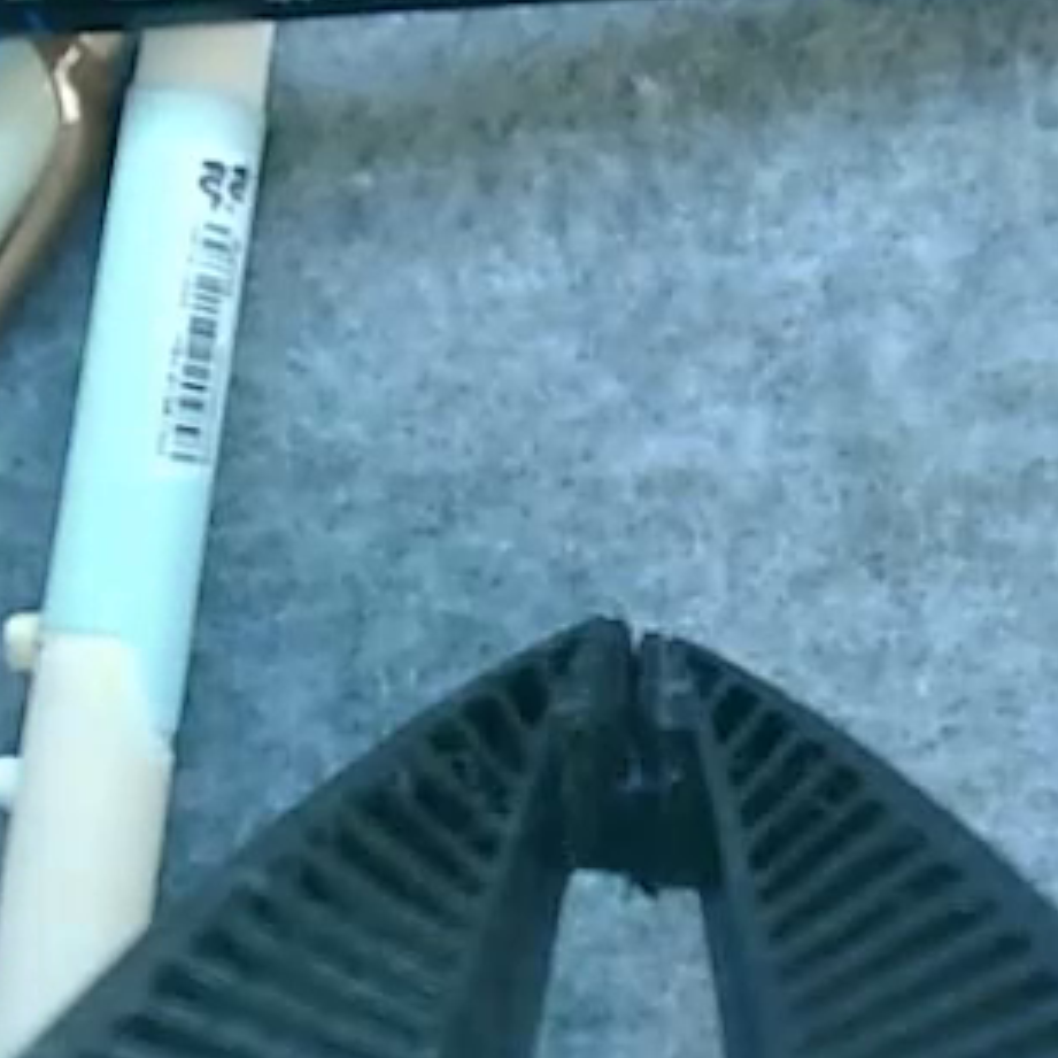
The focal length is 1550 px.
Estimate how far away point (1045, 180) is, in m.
0.142
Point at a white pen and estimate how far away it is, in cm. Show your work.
Pixel: (105, 646)
Endpoints: (54, 544), (200, 566)
Apparent size = √((200 − 54)² + (566 − 544)²) = 148 px
True size ≈ 1.2 cm
Depth = focal length × true size ÷ apparent size = 1550 × 1.2 ÷ 148 = 12.6 cm
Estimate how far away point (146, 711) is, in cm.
13.3
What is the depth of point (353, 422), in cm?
14.3
